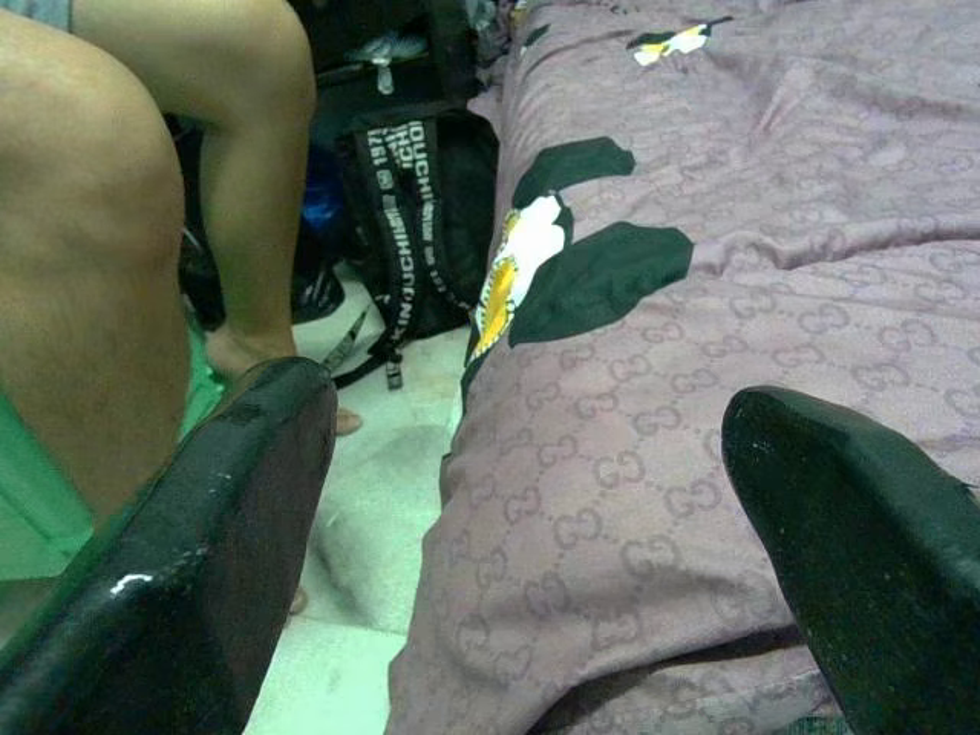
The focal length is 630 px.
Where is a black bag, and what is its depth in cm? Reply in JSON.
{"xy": [420, 175], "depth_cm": 96.9}
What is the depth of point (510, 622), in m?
0.192
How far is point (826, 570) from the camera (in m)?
0.076
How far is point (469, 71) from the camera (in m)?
1.169
